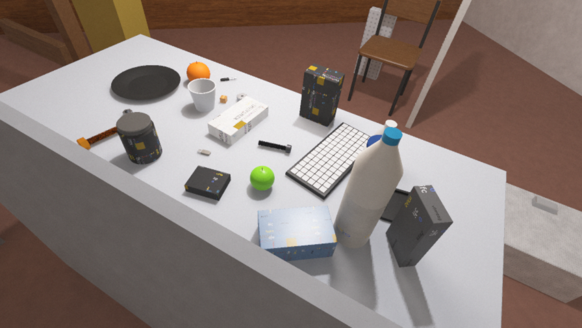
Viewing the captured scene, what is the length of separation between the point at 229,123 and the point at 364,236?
0.50m

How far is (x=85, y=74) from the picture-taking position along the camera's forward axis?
1073 mm

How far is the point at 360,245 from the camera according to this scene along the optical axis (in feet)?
2.22

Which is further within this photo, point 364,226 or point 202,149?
point 202,149

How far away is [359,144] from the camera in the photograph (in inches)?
35.61

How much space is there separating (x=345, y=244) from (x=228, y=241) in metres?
0.47

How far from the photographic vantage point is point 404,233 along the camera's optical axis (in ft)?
2.06

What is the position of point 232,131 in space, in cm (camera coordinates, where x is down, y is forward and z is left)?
(-9.4, 86.3, 16.9)

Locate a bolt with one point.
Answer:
(275, 146)

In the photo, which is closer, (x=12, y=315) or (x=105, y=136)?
(x=105, y=136)

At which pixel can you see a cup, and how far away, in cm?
[205,99], 93.3 cm

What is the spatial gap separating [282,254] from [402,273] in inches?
10.55

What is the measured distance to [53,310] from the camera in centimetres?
133.6

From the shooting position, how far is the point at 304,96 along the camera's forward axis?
3.088 ft

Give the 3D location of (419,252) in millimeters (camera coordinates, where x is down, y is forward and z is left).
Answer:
(181, 610, -264)

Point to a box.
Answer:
[208, 183]

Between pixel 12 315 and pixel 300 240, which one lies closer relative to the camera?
pixel 300 240

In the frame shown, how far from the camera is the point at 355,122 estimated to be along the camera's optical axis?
3.301ft

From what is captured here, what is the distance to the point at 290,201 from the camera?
75.8cm

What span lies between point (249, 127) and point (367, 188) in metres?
0.50
